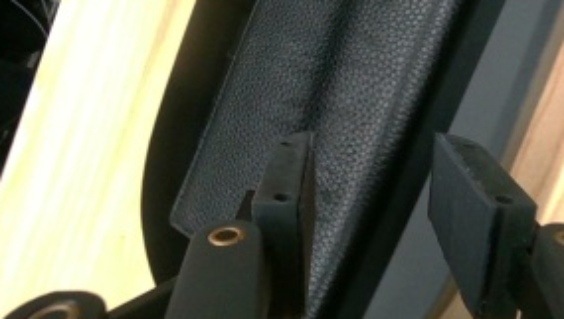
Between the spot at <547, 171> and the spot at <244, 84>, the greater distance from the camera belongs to the spot at <244, 84>.
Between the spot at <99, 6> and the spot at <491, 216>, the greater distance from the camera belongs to the spot at <99, 6>.
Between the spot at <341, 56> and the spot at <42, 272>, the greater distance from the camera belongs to the spot at <42, 272>.
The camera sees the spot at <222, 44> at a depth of 21.7 cm.
